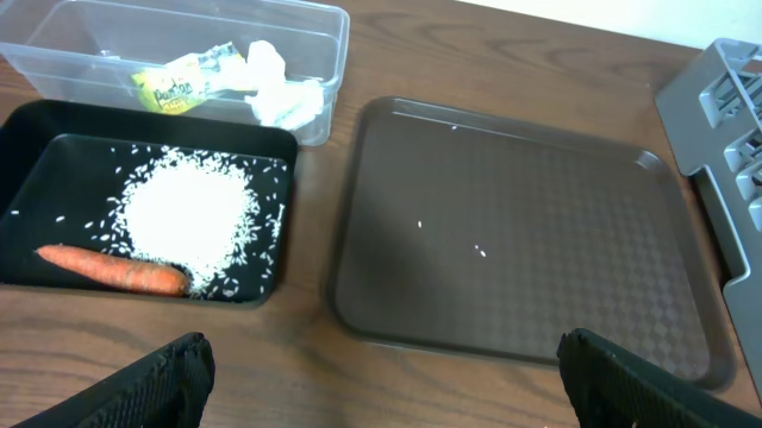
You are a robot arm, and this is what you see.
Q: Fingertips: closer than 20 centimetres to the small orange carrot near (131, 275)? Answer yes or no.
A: no
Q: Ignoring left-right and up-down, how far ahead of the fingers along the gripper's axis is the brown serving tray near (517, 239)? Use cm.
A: 29.5 centimetres
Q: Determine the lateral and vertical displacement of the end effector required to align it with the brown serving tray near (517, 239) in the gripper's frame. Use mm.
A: right by 144 millimetres / down by 136 millimetres
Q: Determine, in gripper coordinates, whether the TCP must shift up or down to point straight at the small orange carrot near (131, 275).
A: down
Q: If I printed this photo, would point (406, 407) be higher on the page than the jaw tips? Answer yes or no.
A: no
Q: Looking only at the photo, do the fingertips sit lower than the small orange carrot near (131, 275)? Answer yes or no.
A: yes
